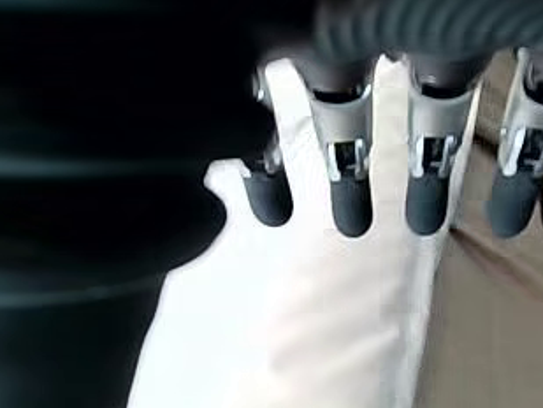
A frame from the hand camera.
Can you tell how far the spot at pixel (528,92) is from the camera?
12 centimetres.
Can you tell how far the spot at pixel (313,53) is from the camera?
8 centimetres.
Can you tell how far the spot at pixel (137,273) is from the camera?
6 centimetres.
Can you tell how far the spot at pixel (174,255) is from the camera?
7 centimetres.
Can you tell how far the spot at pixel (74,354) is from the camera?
6 centimetres.
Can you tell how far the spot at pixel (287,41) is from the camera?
7 centimetres.
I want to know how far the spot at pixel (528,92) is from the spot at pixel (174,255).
9 centimetres.
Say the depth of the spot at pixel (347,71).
13 centimetres.
